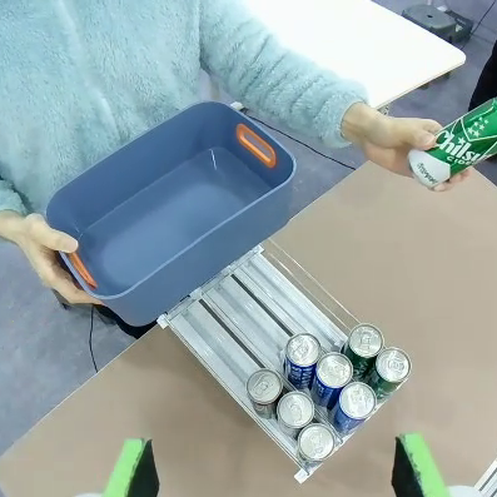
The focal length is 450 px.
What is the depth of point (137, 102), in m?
0.61
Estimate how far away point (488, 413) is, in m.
0.73
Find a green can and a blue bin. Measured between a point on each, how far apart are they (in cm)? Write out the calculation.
Green can: at (389, 374), depth ≈ 61.3 cm
Blue bin: at (194, 193), depth ≈ 63.0 cm
Offset across the image ≈ 37.9 cm
Depth offset = 63.0 − 61.3 = 1.7 cm
Straight-line distance = √(offset across the image² + depth offset²) = √(37.9² + 1.7²) = 37.9 cm
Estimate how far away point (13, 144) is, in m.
0.53
